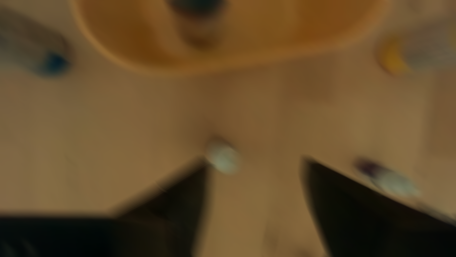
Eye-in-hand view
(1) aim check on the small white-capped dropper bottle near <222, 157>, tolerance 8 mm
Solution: No
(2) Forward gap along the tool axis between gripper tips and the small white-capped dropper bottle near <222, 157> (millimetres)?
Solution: 36
